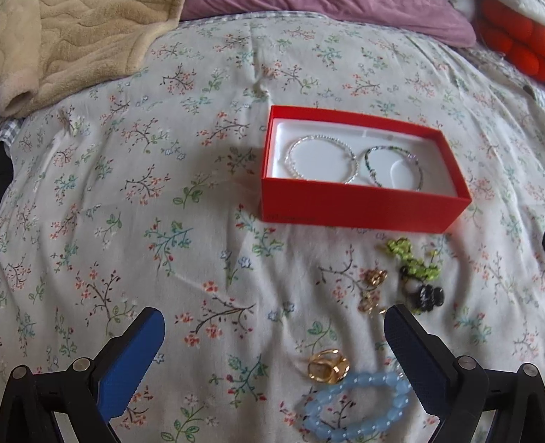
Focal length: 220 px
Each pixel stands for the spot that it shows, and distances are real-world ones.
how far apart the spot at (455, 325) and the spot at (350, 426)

126 mm

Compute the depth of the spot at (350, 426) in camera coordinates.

140 mm

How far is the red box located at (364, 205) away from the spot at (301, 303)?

91 mm

